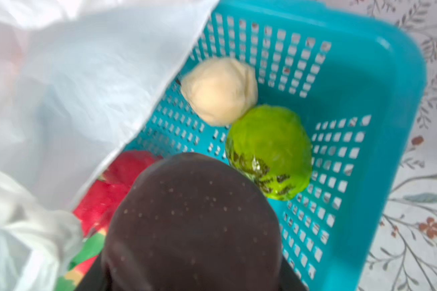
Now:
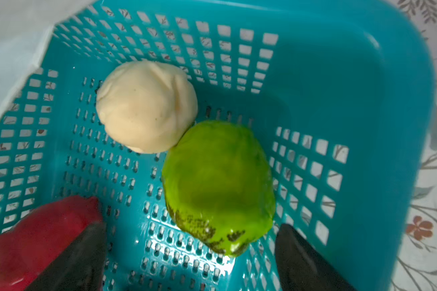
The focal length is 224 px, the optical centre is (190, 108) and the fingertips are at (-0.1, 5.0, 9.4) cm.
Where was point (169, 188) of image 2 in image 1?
[237, 139]
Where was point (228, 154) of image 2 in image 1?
[282, 123]
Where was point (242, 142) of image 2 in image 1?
[294, 118]
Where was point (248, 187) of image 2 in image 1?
[296, 144]
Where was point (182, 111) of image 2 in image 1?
[248, 95]
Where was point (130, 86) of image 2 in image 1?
[218, 69]
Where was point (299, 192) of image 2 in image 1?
[328, 170]
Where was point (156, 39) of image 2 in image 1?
[242, 42]
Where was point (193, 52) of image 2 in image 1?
[265, 54]
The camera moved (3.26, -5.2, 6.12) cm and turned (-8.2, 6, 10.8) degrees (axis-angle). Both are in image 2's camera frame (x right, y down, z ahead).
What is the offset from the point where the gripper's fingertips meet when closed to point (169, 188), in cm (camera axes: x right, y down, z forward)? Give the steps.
Match in image 1: (237, 139)
Lens distortion: small
With the camera's turn undone = (237, 139) rotated by (8.2, -6, -10.8) degrees = (215, 100)
Parallax in y = 100 − 188 = -88 px
Pixels from centre = 100 − 108 = -8 px
Depth = (focal length × move down − pixels from centre × move ahead) / parallax = (224 × (-5.2) − (-8) × 6.12) / (-88) = (-1164.8 − (-48.96)) / (-88) = -1115.84 / (-88) = 12.7 cm
Right of the camera ≈ -1.2 cm
Down from the camera ≈ 4.2 cm
Offset = (right, down, depth) − fingertips = (-1.2, 4.2, 12.7) − (-0.1, 5.0, 9.4) = (-1.1, -0.8, 3.3) cm
Between the fingers? no
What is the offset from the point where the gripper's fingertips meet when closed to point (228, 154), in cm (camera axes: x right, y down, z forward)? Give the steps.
Match in image 1: (282, 123)
Lens distortion: small
With the camera's turn undone = (282, 123) rotated by (8.2, -6, -10.8) degrees = (254, 76)
Parallax in y = 76 − 154 = -78 px
Pixels from centre = 76 − 108 = -32 px
Depth = (focal length × move down − pixels from centre × move ahead) / parallax = (224 × (-5.2) − (-32) × 6.12) / (-78) = (-1164.8 − (-195.84)) / (-78) = -968.96 / (-78) = 12.4 cm
Right of the camera = (x − centre x) × depth / focal length = (228 − 190) × 12.4 / 224 = 2.1 cm
Down from the camera = (y − centre y) × depth / focal length = (154 − 108) × 12.4 / 224 = 2.5 cm
Offset = (right, down, depth) − fingertips = (2.1, 2.5, 12.4) − (-0.1, 5.0, 9.4) = (2.2, -2.5, 3.0) cm
Between the fingers? no
